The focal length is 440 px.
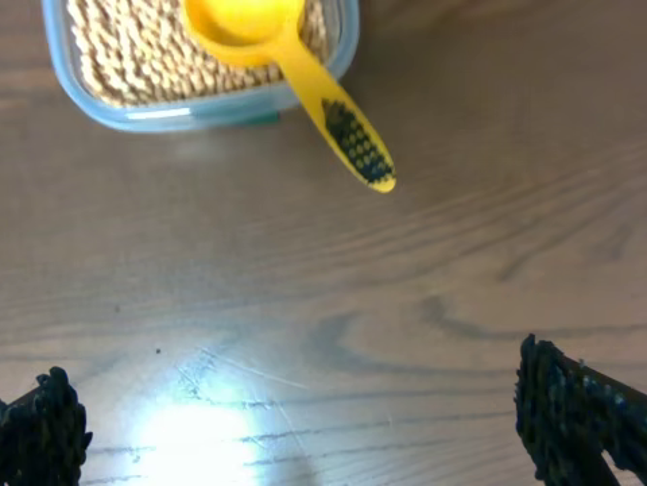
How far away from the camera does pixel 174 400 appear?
282 mm

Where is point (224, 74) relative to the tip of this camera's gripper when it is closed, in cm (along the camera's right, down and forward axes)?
(-4.6, -12.9, 14.6)

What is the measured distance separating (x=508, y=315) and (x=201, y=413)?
0.701 feet

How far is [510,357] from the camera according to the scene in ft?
0.988

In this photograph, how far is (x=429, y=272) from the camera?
0.297m

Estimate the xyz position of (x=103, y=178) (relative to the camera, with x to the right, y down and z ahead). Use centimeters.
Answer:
(-14.8, -4.3, 27.9)

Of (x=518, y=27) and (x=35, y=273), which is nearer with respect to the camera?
(x=35, y=273)

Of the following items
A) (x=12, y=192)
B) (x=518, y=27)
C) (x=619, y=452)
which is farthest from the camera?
(x=518, y=27)

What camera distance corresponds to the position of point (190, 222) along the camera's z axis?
0.284 metres

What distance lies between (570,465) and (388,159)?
16.3 centimetres

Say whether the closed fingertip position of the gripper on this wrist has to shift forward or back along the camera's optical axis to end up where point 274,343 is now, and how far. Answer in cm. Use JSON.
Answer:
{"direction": "forward", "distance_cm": 19.4}

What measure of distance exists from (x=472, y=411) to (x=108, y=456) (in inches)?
9.58

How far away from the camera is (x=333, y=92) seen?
21.7 cm

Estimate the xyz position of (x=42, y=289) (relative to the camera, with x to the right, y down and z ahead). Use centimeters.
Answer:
(-18.8, 3.1, 27.5)

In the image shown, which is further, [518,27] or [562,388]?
[518,27]

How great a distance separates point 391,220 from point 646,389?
0.202 m

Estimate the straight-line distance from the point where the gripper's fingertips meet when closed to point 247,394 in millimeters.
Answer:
207

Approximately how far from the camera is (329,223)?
29.2 cm

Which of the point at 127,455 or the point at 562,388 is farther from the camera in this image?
the point at 127,455

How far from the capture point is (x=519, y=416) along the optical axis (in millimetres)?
88

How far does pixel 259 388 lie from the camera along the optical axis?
287 mm

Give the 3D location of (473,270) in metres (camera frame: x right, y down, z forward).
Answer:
(0.098, 0.018, 0.300)

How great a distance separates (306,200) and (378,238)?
0.175 feet

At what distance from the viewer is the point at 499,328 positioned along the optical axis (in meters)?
0.301

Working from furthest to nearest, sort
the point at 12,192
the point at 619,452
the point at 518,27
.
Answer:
1. the point at 518,27
2. the point at 12,192
3. the point at 619,452

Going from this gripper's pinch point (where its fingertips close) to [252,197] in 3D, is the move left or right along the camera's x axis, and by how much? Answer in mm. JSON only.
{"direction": "left", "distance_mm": 38}

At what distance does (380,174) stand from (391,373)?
14.3cm
